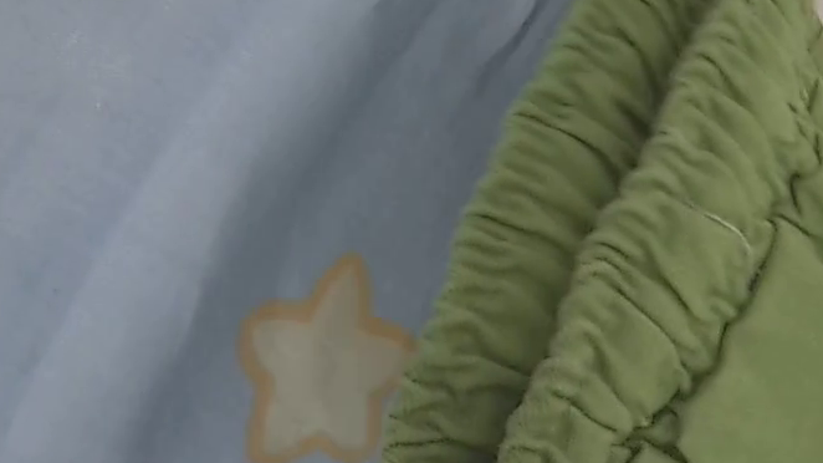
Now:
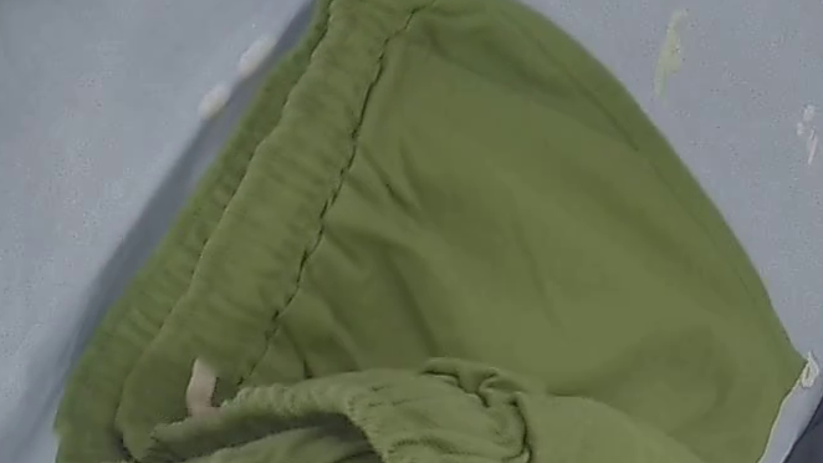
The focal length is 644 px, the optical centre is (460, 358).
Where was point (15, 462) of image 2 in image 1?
out of view
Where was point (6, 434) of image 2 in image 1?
out of view
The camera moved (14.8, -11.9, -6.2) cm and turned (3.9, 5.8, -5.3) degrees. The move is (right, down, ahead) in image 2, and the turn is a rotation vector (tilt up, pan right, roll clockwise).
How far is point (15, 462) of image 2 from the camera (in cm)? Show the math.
Match in image 1: out of view, so can't triangulate
Estimated depth ≈ 17.3 cm
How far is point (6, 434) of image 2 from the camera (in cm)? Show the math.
Match in image 1: out of view, so can't triangulate
Estimated depth ≈ 16.9 cm
